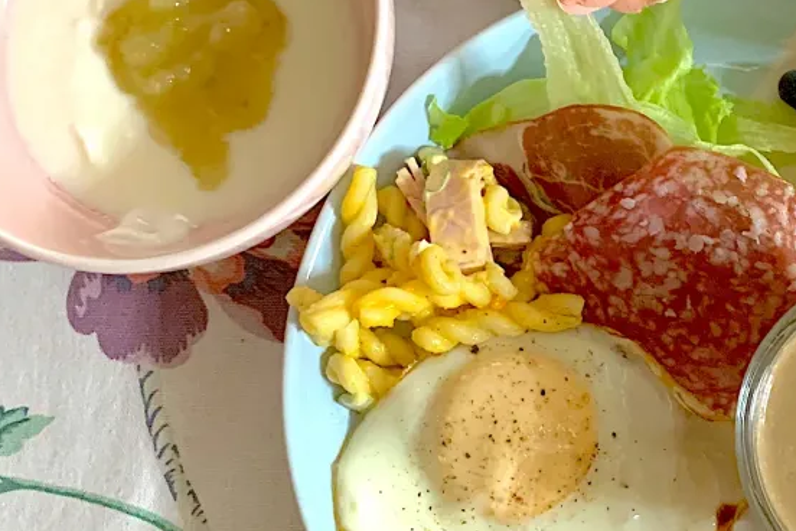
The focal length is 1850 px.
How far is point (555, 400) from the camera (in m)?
0.51
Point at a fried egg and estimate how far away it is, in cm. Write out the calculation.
Location: (534, 479)
Edges: (335, 491), (733, 468)
Apparent size = sqrt((733 - 335)^2 + (491 - 468)^2) = 399 px
Physical size: about 11.0 cm
Distance from the camera = focal length * physical size / apparent size = 1850 * 11.0 / 399 = 51.0 cm
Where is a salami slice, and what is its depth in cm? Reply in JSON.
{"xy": [690, 267], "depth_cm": 50.4}
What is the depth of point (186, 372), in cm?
52.1
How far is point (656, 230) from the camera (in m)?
0.50
